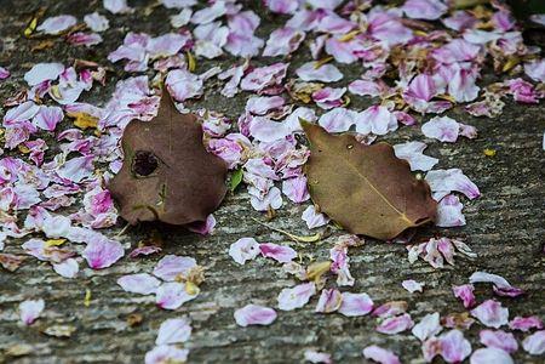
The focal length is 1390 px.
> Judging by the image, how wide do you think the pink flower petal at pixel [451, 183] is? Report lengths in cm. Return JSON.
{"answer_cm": 1.2}
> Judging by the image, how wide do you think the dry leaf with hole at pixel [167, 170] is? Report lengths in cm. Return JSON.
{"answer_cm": 4.0}
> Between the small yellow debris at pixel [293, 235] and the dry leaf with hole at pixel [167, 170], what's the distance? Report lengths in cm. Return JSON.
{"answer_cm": 5.1}
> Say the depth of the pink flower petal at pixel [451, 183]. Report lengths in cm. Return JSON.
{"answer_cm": 51.0}
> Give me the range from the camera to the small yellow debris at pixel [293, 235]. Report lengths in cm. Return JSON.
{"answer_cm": 49.4}
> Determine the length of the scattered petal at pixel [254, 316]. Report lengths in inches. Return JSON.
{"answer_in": 0.5}
